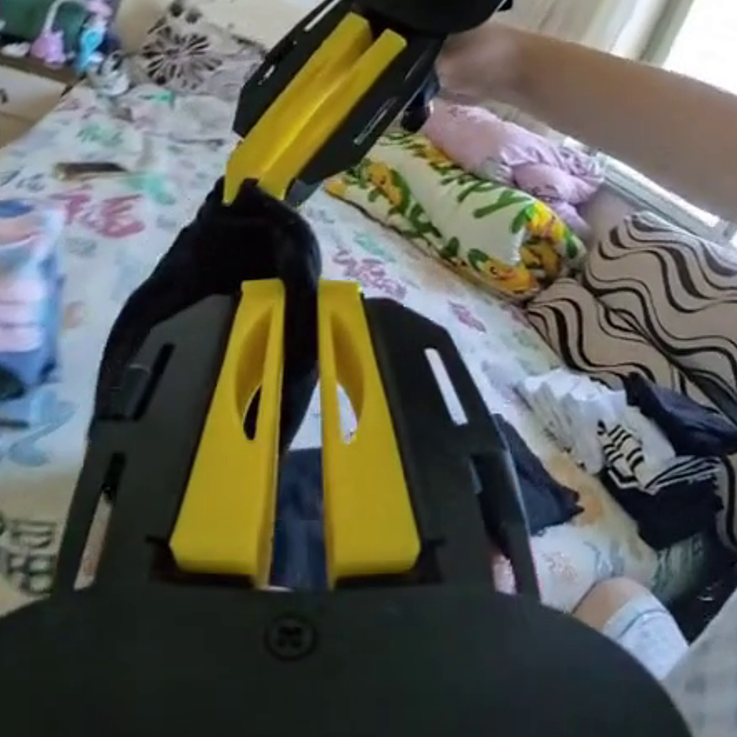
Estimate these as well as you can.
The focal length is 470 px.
Locate a striped cushion and estimate the distance from the camera (m).
(x=722, y=307), 1.24 m

Quick one: depth of point (x=579, y=526), in m?
0.89 m.

